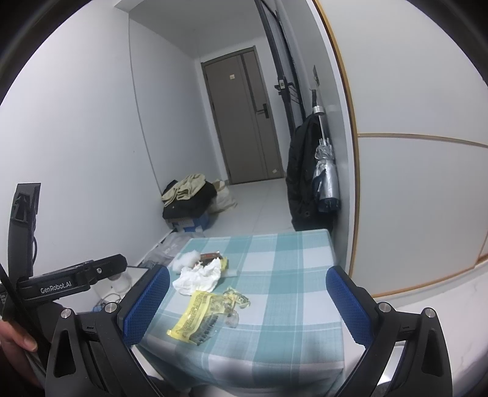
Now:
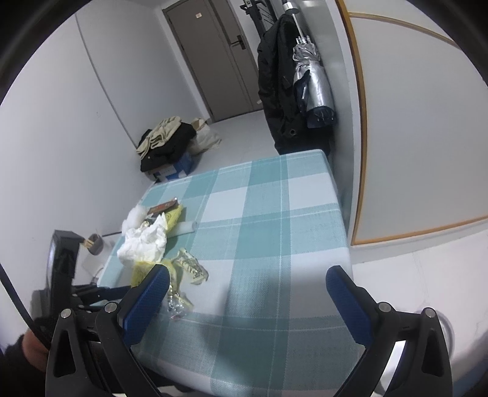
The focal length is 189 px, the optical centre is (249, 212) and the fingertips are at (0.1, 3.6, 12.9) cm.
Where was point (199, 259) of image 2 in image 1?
[242, 293]
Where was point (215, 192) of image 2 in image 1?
[251, 252]
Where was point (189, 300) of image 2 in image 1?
[238, 317]
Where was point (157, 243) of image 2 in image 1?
[213, 277]
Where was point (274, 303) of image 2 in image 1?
[293, 317]
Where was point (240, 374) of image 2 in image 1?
[273, 357]
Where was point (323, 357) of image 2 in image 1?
[326, 343]
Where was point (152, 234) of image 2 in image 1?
[210, 271]
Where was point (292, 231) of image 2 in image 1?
[304, 280]
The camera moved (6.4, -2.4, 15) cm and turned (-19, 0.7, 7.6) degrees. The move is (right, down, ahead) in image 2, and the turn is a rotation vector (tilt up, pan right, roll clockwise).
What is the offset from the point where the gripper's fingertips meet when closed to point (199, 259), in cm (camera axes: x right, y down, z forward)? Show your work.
Match in image 1: (242, 293)
Lens distortion: too large to triangulate
Estimated depth: about 24.3 cm
Right of the camera: about -6.7 cm
Down from the camera: about 6.3 cm
Offset = (right, down, depth) - fingertips = (-6.7, 6.3, 24.3) - (0.1, 3.6, 12.9) = (-6.8, 2.7, 11.4) cm
If I closed now, would that point be between the fingertips? no
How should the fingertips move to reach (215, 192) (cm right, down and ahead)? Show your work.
Match in image 1: (251, 252)
Lens distortion: small
With the camera's turn undone = (251, 252) rotated by (19, -0.7, -7.6) degrees = (250, 188)
Shift in x = 250 - 215 = 35 px
Pixels from centre = 250 - 249 = 1 px
Depth = (focal length * move right - pixels from centre * move ahead) / shift = (189 * 6.4 - 1 * 15) / 35 = (1209.6 - 15) / 35 = 1194.6 / 35 = 34.1 cm
Right of the camera = (x - centre x) * depth / focal length = (215 - 249) * 34.1 / 189 = -6.1 cm
Down from the camera = (y - centre y) * depth / focal length = (192 - 212) * 34.1 / 189 = -3.6 cm
Offset = (right, down, depth) - fingertips = (-6.1, -3.6, 34.1) - (0.1, 3.6, 12.9) = (-6.2, -7.2, 21.2) cm
If I closed now, would that point be between the fingertips? no
